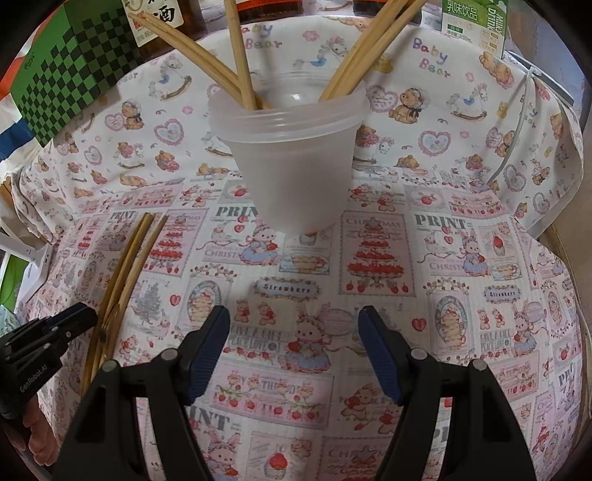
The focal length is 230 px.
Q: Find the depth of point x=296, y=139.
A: about 95 mm
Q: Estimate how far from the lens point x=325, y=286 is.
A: about 150 mm
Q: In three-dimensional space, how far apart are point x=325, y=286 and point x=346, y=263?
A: about 23 mm
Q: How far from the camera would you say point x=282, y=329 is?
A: about 138 mm
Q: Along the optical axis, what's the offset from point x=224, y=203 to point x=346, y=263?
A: about -48 mm
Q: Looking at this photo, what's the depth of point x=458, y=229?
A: about 160 mm
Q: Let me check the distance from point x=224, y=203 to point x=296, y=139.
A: about 129 mm
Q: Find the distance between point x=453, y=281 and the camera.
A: about 138 mm
